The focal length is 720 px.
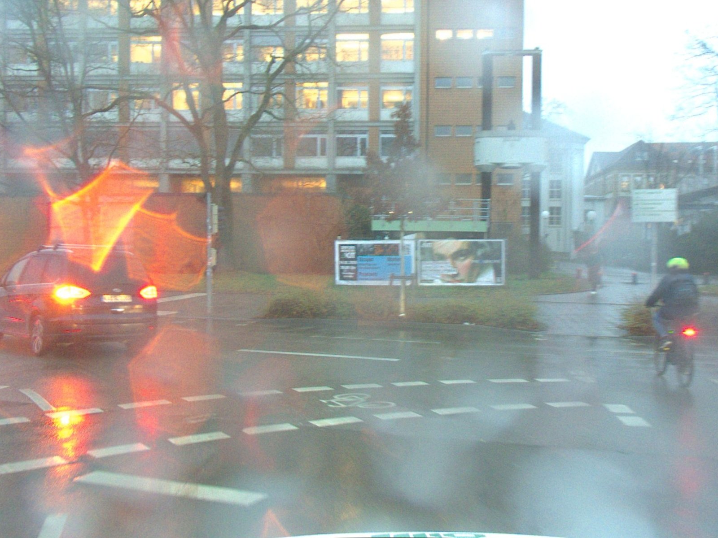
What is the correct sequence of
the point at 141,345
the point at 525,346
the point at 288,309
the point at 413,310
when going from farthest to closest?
the point at 288,309, the point at 413,310, the point at 525,346, the point at 141,345

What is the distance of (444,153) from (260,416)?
166 ft

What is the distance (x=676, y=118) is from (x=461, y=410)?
43344 mm

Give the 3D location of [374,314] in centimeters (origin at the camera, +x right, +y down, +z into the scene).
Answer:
(42, 117, 1954)

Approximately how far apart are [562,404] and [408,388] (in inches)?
79.2

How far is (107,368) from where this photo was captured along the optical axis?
38.4 ft

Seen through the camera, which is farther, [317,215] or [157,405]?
[317,215]

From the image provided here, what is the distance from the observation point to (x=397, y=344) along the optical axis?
19.5 metres

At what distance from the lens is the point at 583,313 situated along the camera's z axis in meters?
20.9

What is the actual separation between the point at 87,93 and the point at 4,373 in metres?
21.4

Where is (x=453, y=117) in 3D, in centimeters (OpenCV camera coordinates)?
(740, -1134, 5651)

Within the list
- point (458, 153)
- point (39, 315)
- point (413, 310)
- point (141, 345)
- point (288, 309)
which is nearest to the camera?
point (39, 315)

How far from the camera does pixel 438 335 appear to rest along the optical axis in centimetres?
1881

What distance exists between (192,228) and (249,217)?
377 cm

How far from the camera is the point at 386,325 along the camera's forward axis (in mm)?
18854

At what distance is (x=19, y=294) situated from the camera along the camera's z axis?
978 inches

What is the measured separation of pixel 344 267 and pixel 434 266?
375 cm

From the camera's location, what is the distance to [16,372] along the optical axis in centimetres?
1070

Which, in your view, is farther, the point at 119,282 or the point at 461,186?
the point at 461,186

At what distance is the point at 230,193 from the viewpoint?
36.8m

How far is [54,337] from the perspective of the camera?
11470 millimetres

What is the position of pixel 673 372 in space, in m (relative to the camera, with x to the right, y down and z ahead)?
(4.29, 1.35, 9.71)

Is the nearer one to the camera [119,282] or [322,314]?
[119,282]
